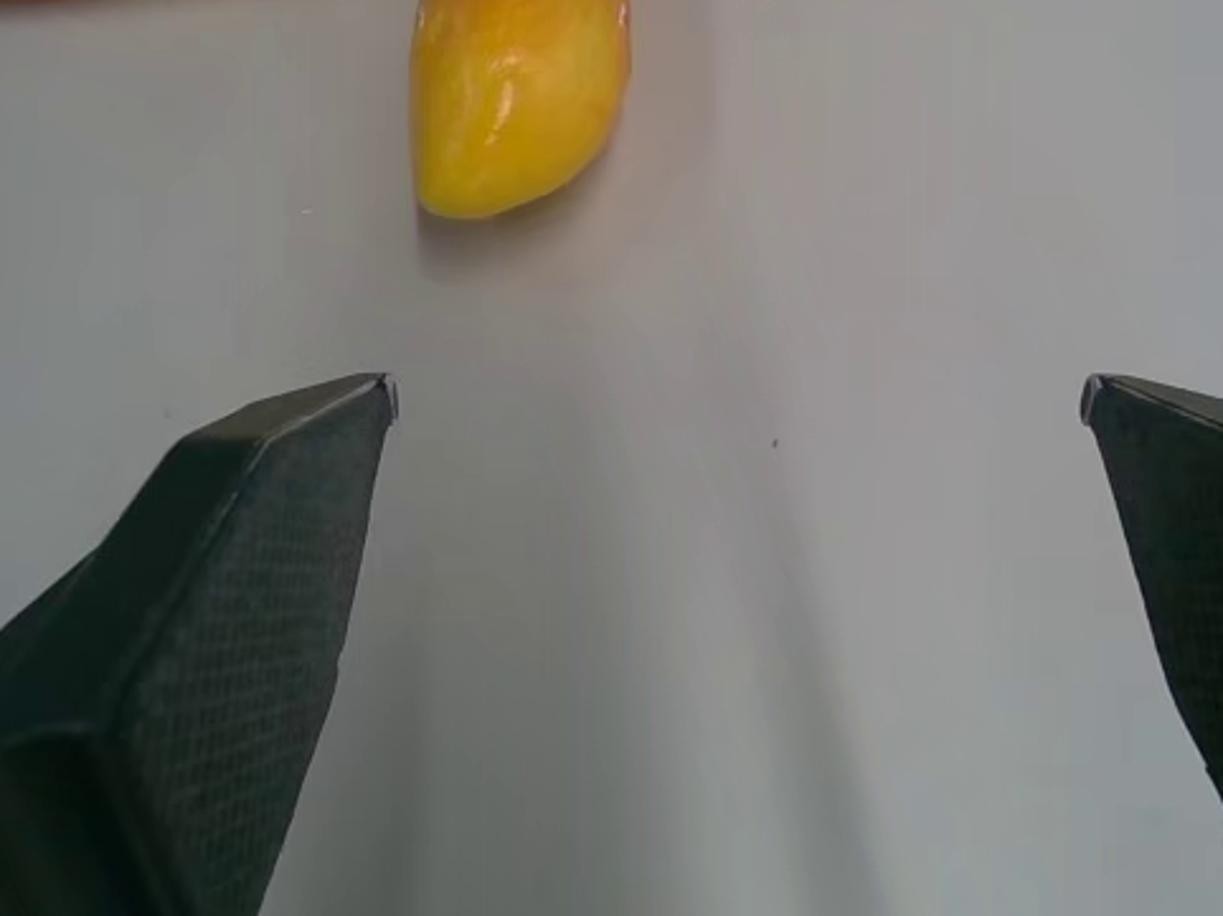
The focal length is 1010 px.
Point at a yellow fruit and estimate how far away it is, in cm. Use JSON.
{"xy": [521, 44], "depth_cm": 23.3}
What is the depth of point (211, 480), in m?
0.069
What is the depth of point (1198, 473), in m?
0.081
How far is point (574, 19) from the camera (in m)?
0.241
